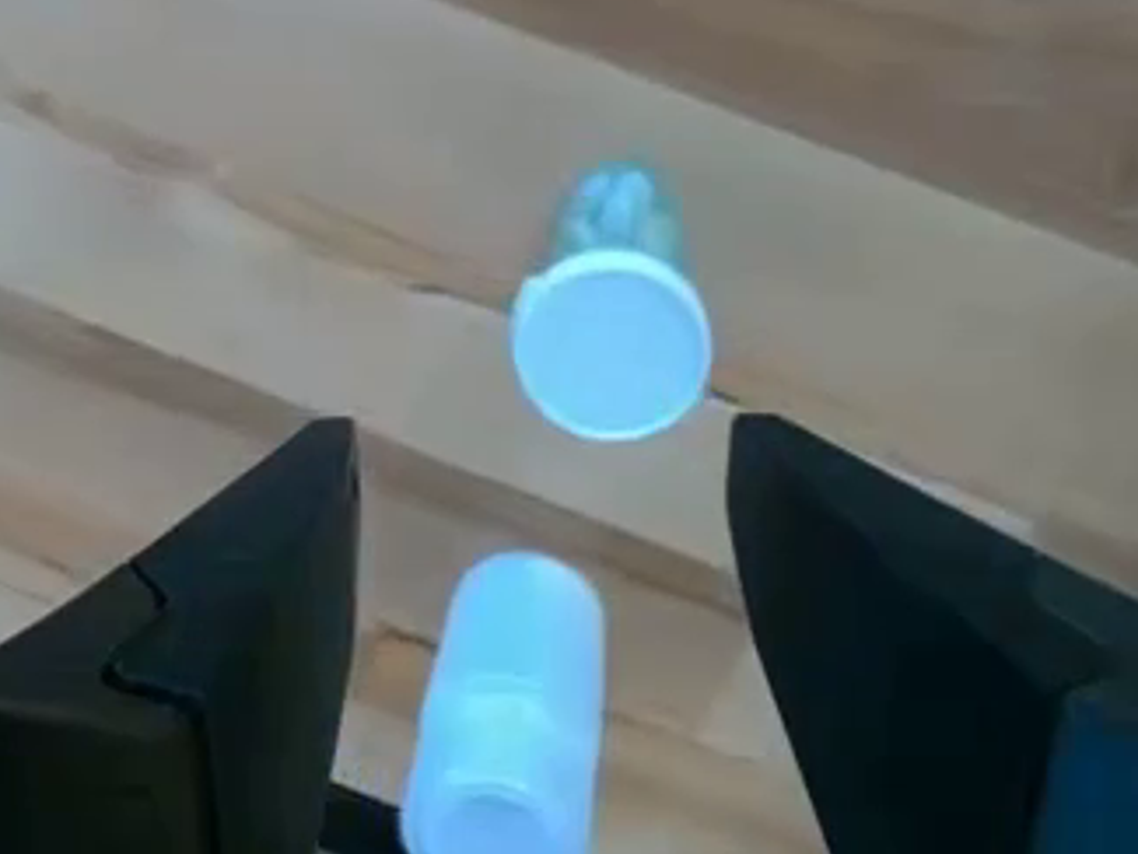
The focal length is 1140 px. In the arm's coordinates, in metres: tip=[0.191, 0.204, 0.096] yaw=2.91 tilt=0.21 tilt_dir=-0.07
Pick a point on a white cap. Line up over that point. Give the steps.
White cap: pixel (607, 320)
Where the gripper would land: (602, 283)
Error right in the image ~ 0.001 m
Error up in the image ~ -0.005 m
Image right, in the arm's axes = (cos(yaw), sin(yaw)) = (cos(2.91), sin(2.91)) = (-0.973, 0.230)
Image up, in the arm's axes = (-sin(yaw), cos(yaw)) = (-0.230, -0.973)
Move = error right * image right + error up * image up = 0.001 * (-0.973, 0.230) + (-0.005) * (-0.230, -0.973) = (0.000, 0.005) m
New position = tip + move = (0.191, 0.204) + (0.000, 0.005) = (0.191, 0.209) m
Distance to move = sqrt(0.000**2 + 0.005**2) = 0.005 m
Already lined up (within 0.02 m)? 0.005 < 0.02, so yes
